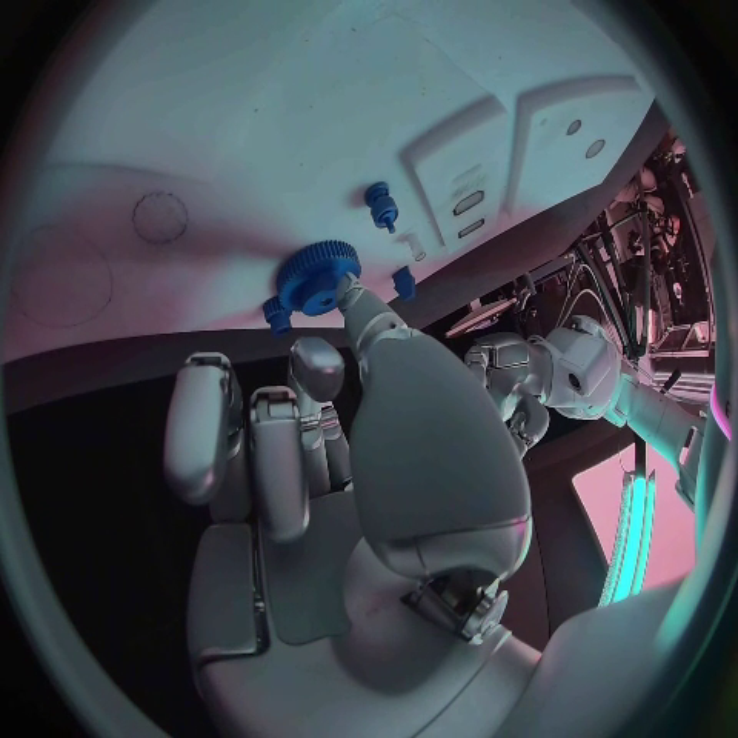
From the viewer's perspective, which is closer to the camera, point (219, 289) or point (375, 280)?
point (219, 289)

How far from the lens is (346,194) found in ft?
0.29

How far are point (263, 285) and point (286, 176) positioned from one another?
2.94 inches

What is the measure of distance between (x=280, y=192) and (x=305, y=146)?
21 mm

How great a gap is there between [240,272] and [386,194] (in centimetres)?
9.0

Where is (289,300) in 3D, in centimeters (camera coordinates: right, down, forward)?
(-5.1, -3.8, 13.5)

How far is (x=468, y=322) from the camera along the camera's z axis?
1.45 m

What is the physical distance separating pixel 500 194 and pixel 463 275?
19.8cm

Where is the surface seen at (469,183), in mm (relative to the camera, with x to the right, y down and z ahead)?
(63, -88, 95)

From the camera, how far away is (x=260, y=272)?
116mm

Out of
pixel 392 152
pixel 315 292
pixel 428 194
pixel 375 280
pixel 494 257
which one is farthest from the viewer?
pixel 494 257

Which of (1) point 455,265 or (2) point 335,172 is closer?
(2) point 335,172

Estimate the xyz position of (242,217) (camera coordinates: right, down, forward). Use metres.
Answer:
(-0.054, -0.054, 0.074)

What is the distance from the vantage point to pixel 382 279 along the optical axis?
20.0 centimetres

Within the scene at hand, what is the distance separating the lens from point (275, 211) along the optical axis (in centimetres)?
8.1

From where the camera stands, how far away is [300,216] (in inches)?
3.57

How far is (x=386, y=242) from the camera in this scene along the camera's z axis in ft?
0.47

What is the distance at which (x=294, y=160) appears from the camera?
6.2 centimetres

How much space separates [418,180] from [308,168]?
5.6 centimetres

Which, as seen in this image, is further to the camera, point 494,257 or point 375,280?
point 494,257

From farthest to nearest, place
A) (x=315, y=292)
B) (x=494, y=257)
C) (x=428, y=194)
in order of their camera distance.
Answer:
1. (x=494, y=257)
2. (x=315, y=292)
3. (x=428, y=194)

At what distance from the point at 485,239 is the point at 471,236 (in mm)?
54

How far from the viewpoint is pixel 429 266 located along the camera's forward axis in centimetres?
21.7
